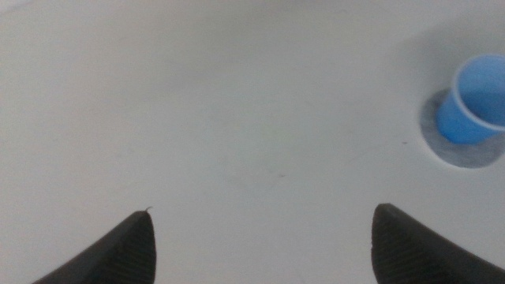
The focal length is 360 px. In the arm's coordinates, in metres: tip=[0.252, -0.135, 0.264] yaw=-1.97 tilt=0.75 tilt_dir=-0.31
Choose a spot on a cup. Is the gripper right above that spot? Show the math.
Cup: at (476, 104)
Where the gripper would land: (283, 261)
Gap right in the image ≈ 0.206 m
Gap up in the image ≈ 0.144 m
Image right, in the arm's axes = (cos(yaw), sin(yaw)) = (cos(-1.97), sin(-1.97)) = (-0.389, -0.921)
Image up, in the arm's axes = (-sin(yaw), cos(yaw)) = (0.921, -0.389)
Move = gap right × image right + gap up × image up = 0.206 × (-0.389, -0.921) + 0.144 × (0.921, -0.389) = (0.052, -0.246) m
Target = tip + move = (0.252, -0.135) + (0.052, -0.246) = (0.304, -0.381) m
Length of the move = √(0.052² + (-0.246)²) = 0.251 m
Lined up (within 0.02 m)? 0.251 ≥ 0.02, so no
